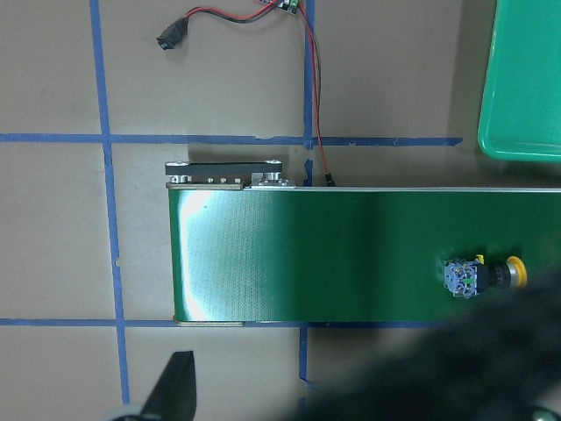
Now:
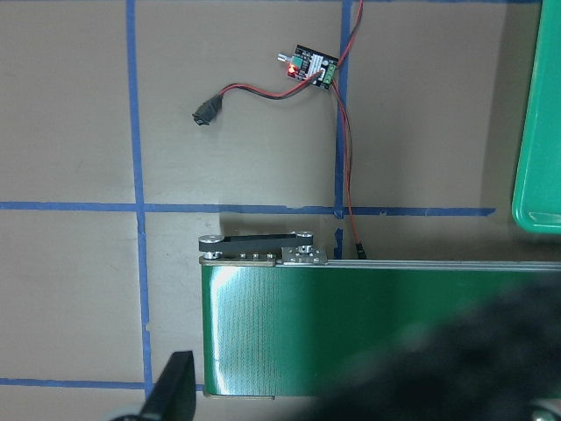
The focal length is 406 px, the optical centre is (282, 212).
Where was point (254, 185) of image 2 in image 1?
[223, 115]
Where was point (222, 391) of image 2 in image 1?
[193, 318]
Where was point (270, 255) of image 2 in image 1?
[238, 179]
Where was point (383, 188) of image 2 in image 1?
[352, 117]
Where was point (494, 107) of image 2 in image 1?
[462, 34]
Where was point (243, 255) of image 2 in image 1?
[210, 180]
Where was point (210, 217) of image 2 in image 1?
[179, 148]
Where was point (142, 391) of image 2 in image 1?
[114, 328]
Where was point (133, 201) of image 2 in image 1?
[99, 132]
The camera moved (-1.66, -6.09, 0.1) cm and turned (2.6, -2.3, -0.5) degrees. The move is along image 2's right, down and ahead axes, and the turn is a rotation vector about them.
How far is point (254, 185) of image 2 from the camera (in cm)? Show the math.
In image 1: (223, 115)
Lens distortion: small
Without the rotation = (223, 115) rotated by (-2.6, 2.3, 0.5) degrees = (241, 134)
Shift in y = 134 − 185 = -51 px
Pixels from centre = 134 − 212 = -78 px
Depth = (focal length × move down − pixels from centre × move ahead) / shift = (406 × (-6.09) − (-78) × 0.1) / (-51) = (-2472.54 − (-7.8)) / (-51) = -2464.74 / (-51) = 48.3 cm
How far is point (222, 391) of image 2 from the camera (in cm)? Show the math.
In image 1: (193, 318)
Lens distortion: small
Without the rotation = (193, 318) rotated by (-2.6, 2.3, 0.5) degrees = (208, 336)
Shift in y = 336 − 391 = -55 px
Pixels from centre = 336 − 212 = 124 px
Depth = (focal length × move down − pixels from centre × move ahead) / shift = (406 × (-6.09) − 124 × 0.1) / (-55) = (-2472.54 − 12.4) / (-55) = -2484.94 / (-55) = 45.2 cm
